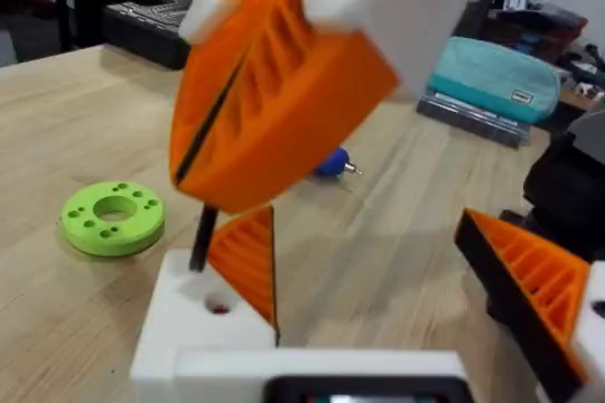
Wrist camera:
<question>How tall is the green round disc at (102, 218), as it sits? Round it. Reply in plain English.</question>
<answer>The green round disc at (102, 218) stands 2 centimetres high.</answer>
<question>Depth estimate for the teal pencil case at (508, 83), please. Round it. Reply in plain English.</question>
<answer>The picture puts the teal pencil case at (508, 83) at a depth of 70 centimetres.</answer>
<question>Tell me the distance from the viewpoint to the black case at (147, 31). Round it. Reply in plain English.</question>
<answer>The camera sees the black case at (147, 31) at a depth of 67 centimetres.</answer>
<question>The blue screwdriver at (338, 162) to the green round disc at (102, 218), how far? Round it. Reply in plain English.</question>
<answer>The blue screwdriver at (338, 162) and the green round disc at (102, 218) sit about 27 centimetres from each other.</answer>
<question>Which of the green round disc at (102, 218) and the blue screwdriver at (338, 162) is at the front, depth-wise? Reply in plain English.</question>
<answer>In this photo, of the green round disc at (102, 218) and the blue screwdriver at (338, 162), the one closer to the camera is the green round disc.</answer>
